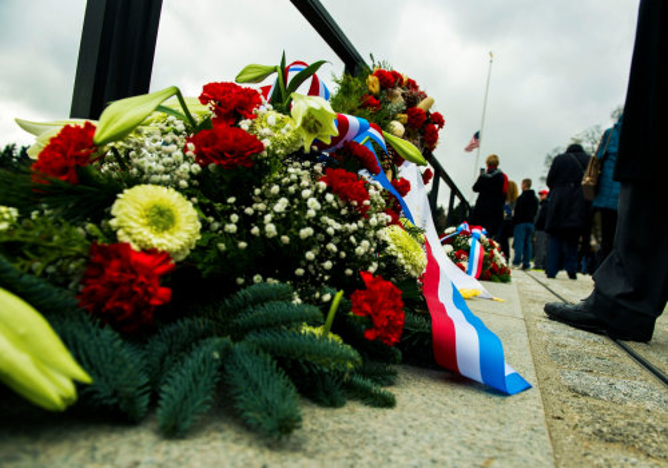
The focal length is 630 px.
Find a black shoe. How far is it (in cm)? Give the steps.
Location: (589, 321)
Opposite edges: (545, 305), (649, 340)
Span in pixels = sqrt((649 - 545)^2 + (340 - 305)^2) = 110 px
Real span ≈ 28.3 cm
Depth = focal length * real span / span in pixels = 630 * 28.3 / 110 = 162.1 cm
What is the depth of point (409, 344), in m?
1.051
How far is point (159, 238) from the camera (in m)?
0.831
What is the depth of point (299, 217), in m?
0.992
